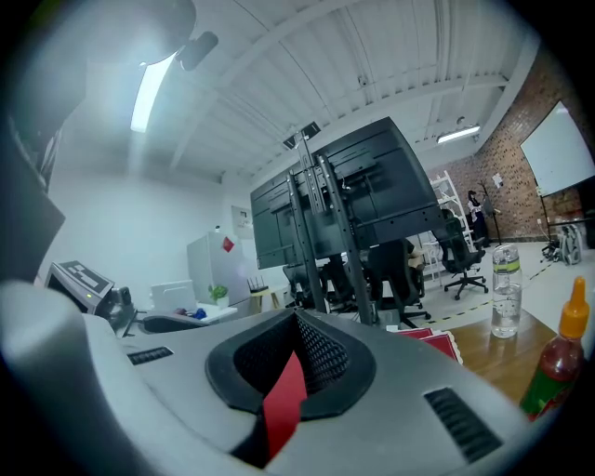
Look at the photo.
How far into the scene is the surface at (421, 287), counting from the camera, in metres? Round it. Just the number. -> 1.28
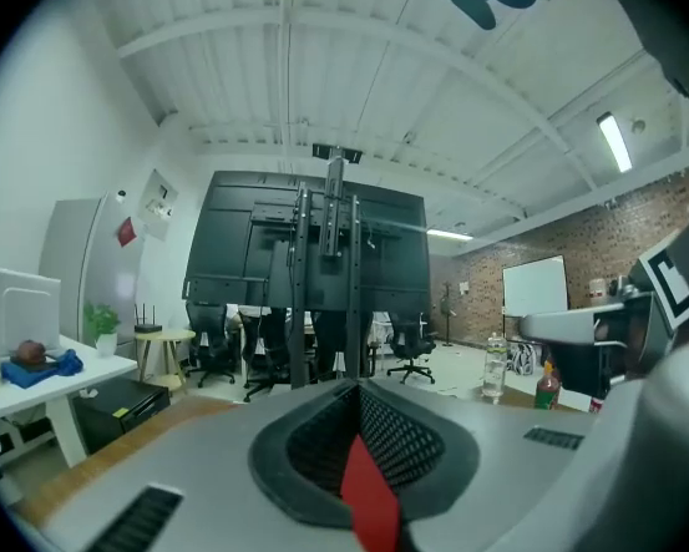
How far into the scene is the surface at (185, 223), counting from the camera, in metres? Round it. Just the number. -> 2.24
